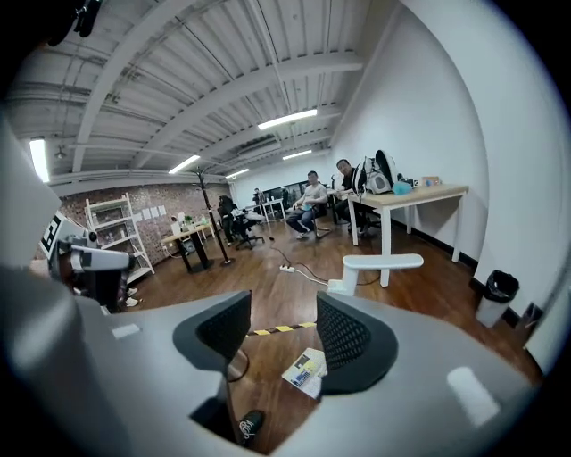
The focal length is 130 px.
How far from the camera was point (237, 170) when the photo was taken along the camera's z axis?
5.30 meters

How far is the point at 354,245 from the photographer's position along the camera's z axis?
1.81m

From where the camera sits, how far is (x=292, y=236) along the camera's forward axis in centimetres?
286.9

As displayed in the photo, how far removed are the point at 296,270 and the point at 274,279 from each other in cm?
29.3

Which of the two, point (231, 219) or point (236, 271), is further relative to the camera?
point (231, 219)

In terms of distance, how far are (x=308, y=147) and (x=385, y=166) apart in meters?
4.67

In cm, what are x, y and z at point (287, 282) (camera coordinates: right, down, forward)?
(6.5, 63.2, 142.3)

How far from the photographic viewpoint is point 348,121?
8.690 ft

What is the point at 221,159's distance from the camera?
460.7cm

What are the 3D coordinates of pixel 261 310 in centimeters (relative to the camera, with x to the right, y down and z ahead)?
(-18.2, 77.1, 110.0)

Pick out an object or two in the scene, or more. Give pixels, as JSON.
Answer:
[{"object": "handle", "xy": [383, 263]}]

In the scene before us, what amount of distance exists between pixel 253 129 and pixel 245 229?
2714 mm

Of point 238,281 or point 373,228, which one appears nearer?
point 238,281

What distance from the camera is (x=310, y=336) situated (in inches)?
29.80

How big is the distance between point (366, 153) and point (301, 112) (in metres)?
1.59

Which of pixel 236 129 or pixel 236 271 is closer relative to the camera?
pixel 236 271

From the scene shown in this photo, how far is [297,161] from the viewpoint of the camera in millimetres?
5058

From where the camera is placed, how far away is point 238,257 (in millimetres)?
2445
